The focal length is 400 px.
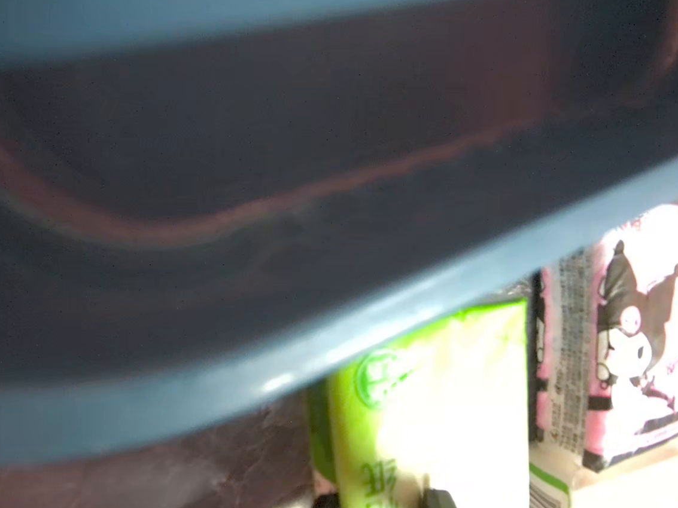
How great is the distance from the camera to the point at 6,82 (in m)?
0.083

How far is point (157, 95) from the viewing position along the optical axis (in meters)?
0.091

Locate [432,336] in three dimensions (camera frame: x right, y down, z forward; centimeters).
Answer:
(2.1, 1.7, 8.6)

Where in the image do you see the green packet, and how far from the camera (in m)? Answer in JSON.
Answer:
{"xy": [434, 413], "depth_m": 0.085}

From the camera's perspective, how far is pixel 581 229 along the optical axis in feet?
0.152

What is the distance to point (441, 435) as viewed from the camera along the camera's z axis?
0.281ft

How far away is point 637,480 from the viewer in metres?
0.108

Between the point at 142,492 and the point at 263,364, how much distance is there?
0.081m

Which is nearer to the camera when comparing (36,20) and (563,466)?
(36,20)

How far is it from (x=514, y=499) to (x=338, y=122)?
99mm

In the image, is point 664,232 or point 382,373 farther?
point 664,232

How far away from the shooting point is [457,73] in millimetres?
114

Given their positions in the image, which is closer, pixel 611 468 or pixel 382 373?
pixel 382 373

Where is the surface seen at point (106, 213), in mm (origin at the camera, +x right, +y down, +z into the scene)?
(-45, -7, 87)

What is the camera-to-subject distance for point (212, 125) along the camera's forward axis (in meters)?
0.094

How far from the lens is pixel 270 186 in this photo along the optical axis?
0.098 m

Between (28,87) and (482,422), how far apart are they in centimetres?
11.2

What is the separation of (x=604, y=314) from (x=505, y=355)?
3.8cm
